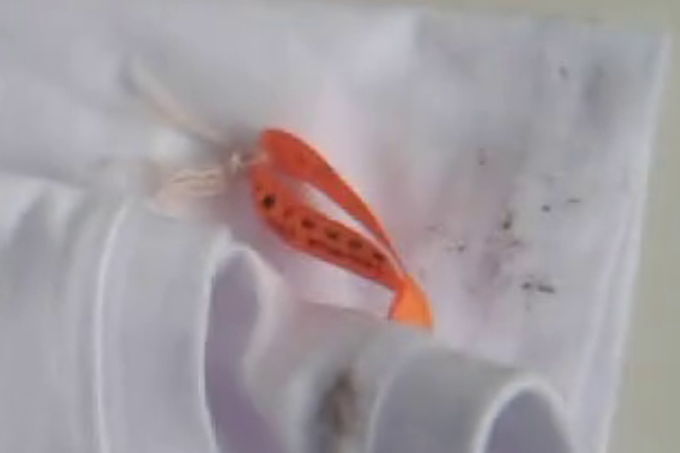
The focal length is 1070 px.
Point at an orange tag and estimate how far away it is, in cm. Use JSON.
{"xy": [286, 164], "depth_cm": 20.7}
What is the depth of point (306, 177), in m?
0.206
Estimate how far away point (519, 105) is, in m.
0.202
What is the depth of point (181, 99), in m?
0.215
